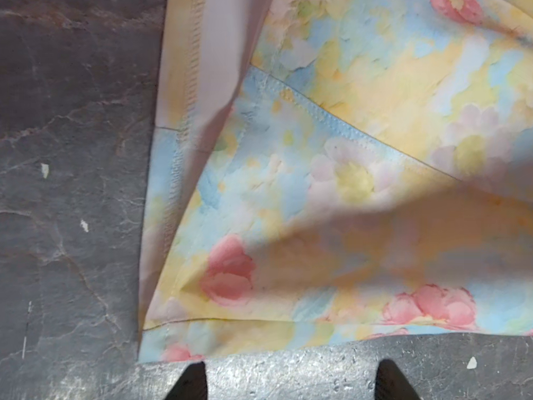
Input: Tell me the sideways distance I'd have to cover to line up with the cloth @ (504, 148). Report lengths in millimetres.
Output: 123 mm right
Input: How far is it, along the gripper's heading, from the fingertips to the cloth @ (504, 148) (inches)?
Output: 5.0 in
